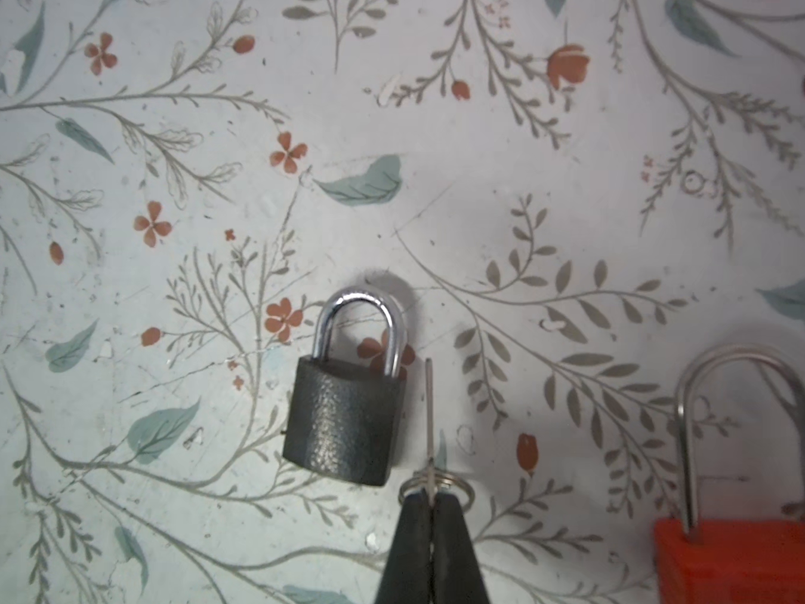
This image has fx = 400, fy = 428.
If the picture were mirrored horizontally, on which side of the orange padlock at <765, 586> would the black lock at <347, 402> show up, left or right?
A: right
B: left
A
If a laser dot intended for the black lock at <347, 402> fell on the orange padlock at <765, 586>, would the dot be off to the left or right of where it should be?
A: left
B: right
B
